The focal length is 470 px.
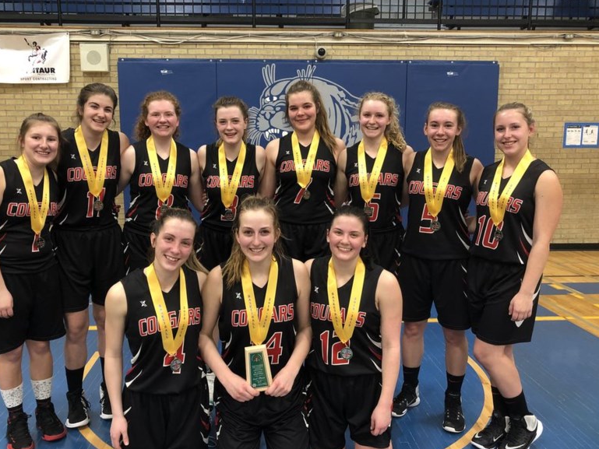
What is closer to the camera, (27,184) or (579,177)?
(27,184)

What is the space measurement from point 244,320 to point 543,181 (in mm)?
1767

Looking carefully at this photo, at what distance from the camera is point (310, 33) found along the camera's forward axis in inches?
294

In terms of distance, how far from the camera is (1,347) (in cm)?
263

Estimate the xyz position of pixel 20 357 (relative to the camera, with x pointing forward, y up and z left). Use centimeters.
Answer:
(276, -80, 167)

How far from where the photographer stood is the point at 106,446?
283 cm

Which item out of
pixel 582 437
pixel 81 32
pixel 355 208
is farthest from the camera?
pixel 81 32

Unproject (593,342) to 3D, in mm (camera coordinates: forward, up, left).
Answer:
(4487, -1100, -2723)

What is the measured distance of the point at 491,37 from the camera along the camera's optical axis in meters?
7.74

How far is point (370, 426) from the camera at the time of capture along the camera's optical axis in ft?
8.22

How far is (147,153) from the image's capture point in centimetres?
311

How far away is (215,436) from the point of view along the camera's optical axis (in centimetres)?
292

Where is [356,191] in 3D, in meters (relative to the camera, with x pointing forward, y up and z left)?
(3.22, 0.22, -0.38)

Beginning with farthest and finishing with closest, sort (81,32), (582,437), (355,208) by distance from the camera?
(81,32), (582,437), (355,208)

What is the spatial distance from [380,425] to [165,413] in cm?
110

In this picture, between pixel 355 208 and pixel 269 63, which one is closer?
pixel 355 208

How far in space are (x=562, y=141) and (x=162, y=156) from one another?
727 cm

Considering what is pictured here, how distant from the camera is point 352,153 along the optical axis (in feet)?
10.7

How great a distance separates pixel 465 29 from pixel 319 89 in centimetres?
281

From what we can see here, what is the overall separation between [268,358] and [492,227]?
1.46 m

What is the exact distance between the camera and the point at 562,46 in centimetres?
784

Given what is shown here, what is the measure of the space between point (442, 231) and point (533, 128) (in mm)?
775
